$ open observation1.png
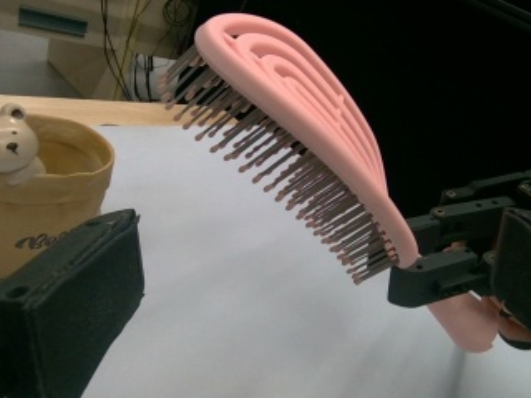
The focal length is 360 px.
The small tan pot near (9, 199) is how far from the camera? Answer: 186 millimetres
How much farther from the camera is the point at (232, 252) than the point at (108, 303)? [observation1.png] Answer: 250 millimetres
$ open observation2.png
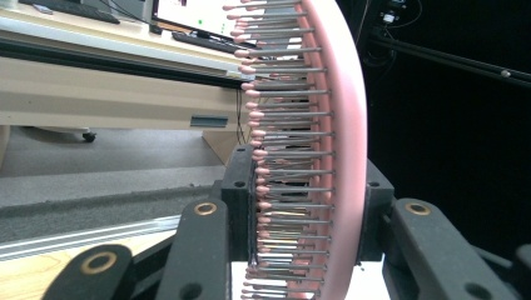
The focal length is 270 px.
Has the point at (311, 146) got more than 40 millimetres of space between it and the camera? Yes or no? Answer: Yes
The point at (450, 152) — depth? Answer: 1065 millimetres
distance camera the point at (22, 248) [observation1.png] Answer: 203 millimetres
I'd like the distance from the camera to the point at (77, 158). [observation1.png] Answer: 247 millimetres
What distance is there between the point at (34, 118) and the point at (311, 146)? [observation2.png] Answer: 1365 millimetres
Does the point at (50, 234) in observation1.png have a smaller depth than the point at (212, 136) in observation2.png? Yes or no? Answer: Yes
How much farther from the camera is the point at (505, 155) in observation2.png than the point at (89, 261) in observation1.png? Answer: 832 millimetres
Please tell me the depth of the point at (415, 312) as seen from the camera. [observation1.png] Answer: 372 millimetres
